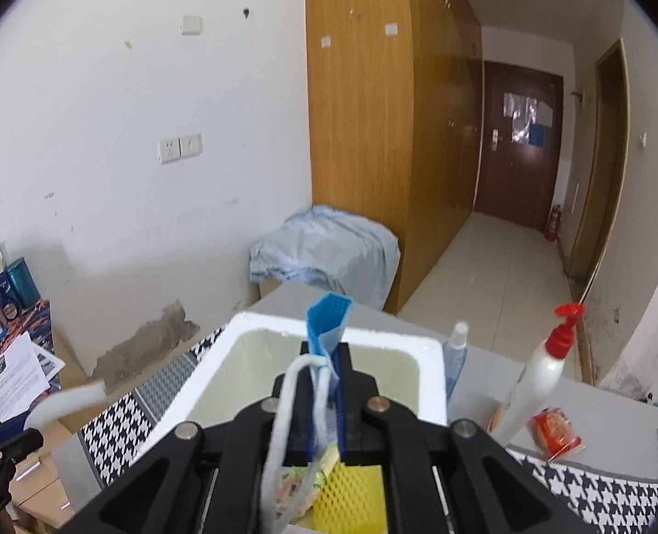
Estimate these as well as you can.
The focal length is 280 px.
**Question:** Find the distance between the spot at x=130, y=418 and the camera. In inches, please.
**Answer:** 11.1 inches

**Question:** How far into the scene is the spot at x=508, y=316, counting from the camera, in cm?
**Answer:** 156.8 centimeters

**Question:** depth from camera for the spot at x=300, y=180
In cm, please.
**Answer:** 149.9 centimeters

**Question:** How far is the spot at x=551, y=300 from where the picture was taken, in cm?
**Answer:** 166.2 centimeters

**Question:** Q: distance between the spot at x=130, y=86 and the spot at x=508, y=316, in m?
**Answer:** 2.293 meters

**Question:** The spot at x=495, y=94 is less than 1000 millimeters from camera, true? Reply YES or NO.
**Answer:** NO

